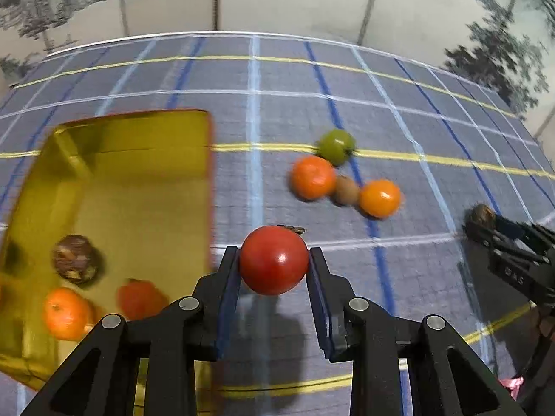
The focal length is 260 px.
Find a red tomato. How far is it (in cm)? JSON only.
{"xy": [274, 256], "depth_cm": 10.1}
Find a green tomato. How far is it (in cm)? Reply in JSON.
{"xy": [335, 145], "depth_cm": 24.1}
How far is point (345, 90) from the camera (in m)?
0.361
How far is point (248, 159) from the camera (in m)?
0.255
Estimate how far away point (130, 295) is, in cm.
13.7
